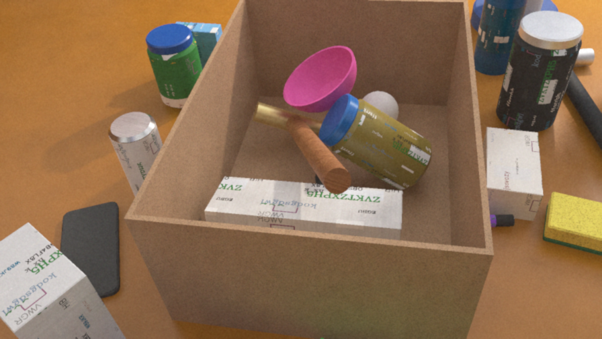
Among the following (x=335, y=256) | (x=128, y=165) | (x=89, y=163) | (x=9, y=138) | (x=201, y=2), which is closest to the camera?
(x=335, y=256)

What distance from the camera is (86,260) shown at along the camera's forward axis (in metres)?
0.614

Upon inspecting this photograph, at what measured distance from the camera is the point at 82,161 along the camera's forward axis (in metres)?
0.752

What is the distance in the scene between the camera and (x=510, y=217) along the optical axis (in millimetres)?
610

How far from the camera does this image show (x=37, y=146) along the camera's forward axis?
30.82 inches

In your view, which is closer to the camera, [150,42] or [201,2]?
[150,42]

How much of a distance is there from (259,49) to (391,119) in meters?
0.251

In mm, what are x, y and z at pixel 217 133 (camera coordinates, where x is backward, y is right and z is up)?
(-643, -103, 44)

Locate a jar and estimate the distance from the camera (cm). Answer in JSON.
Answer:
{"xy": [375, 142], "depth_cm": 60.4}

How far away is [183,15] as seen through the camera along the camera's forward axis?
1.044 metres

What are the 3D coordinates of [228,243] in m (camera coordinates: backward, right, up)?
(-0.440, -0.061, -0.062)

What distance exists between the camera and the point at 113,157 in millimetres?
753

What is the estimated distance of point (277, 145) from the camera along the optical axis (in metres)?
0.744

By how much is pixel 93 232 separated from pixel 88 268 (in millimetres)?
54

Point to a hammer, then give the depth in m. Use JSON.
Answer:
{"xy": [308, 144], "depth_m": 0.557}

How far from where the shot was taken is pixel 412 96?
78.0cm

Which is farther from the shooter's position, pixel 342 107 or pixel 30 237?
pixel 342 107

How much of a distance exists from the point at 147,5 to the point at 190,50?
1.275 ft

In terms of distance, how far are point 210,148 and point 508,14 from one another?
47.5cm
